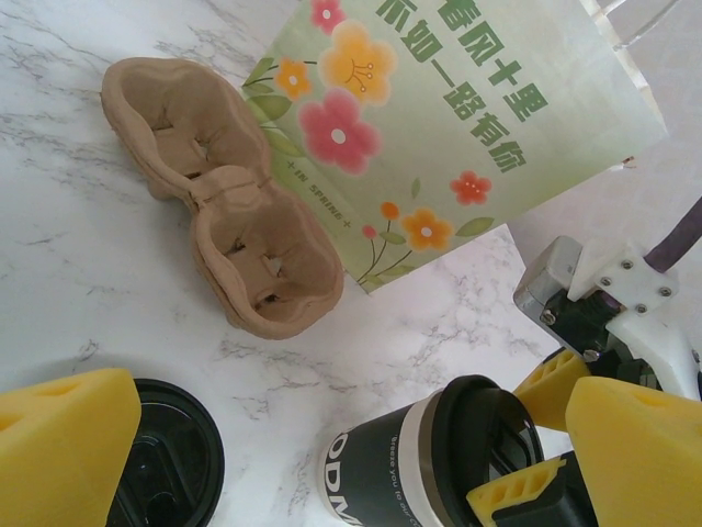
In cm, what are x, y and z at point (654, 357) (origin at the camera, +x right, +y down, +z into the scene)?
(11.9, 3.7, 16.7)

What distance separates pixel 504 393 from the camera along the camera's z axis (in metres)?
0.243

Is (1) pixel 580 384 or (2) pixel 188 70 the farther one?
(2) pixel 188 70

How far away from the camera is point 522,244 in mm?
778

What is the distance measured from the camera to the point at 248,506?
0.267 metres

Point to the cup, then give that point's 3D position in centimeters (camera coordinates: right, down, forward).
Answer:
[428,461], at (4.1, 10.4, 22.2)

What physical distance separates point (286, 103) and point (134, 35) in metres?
0.155

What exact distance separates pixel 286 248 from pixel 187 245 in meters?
0.073

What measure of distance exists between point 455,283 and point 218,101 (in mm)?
348

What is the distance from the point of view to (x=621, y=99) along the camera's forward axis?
0.784 feet

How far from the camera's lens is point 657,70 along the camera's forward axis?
635 millimetres

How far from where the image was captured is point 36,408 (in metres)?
0.071

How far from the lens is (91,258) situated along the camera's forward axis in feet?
0.873

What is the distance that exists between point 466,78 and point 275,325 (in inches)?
7.64

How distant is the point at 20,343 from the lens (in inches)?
8.86

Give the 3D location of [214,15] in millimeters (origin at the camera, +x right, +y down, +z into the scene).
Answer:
(-140, -254, 441)

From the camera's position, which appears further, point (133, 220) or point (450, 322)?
point (450, 322)

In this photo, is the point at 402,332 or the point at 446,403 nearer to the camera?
the point at 446,403
